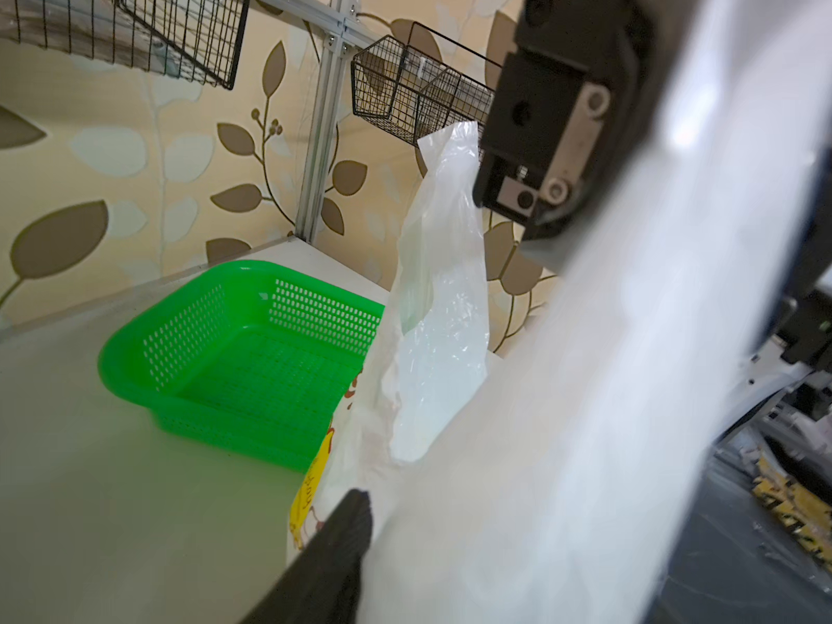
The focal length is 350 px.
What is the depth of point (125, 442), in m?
0.364
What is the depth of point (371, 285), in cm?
77.7
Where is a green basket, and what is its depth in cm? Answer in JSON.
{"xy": [183, 334], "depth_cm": 42.0}
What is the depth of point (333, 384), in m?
0.522
